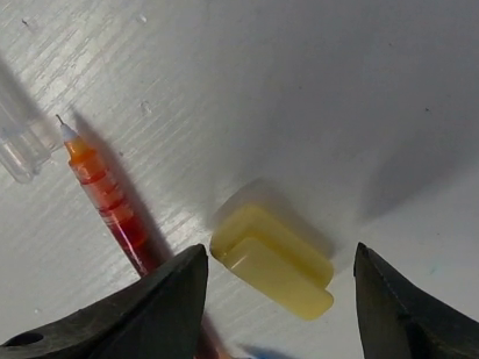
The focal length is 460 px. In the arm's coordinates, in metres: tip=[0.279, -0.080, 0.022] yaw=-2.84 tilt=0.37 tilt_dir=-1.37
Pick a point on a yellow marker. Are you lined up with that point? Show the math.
Yellow marker: at (254, 244)
Where the gripper would land: (279, 258)
Offset right in the image ≈ -0.007 m
Offset up in the image ≈ 0.006 m
Image right, in the arm's axes = (cos(yaw), sin(yaw)) = (cos(-2.84), sin(-2.84)) = (-0.955, -0.297)
Image up, in the arm's axes = (-sin(yaw), cos(yaw)) = (0.297, -0.955)
Move = offset right * image right + offset up * image up = -0.007 * (-0.955, -0.297) + 0.006 * (0.297, -0.955) = (0.008, -0.004) m
Goal = tip + move = (0.279, -0.080) + (0.008, -0.004) = (0.287, -0.084) m
Distance to move = sqrt(0.008^2 + (-0.004)^2) = 0.009 m
Lined up (within 0.02 m)? 0.009 < 0.02, so yes
